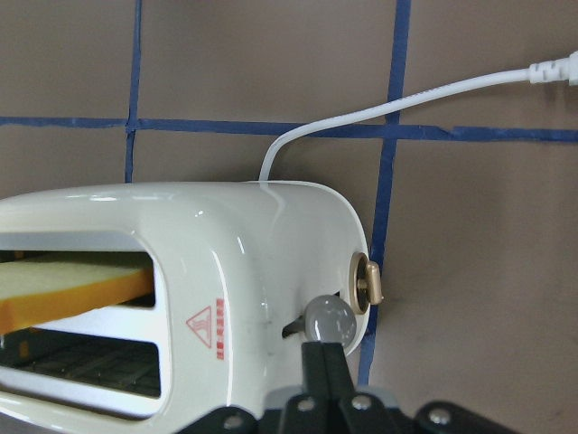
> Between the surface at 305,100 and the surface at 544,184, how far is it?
6.8 in.
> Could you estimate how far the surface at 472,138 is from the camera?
10.8 in.
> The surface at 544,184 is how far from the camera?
10.2 in.
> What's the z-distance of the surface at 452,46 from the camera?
10.9 in.
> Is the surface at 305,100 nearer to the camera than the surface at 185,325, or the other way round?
The surface at 185,325.
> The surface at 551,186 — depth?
10.1 in.
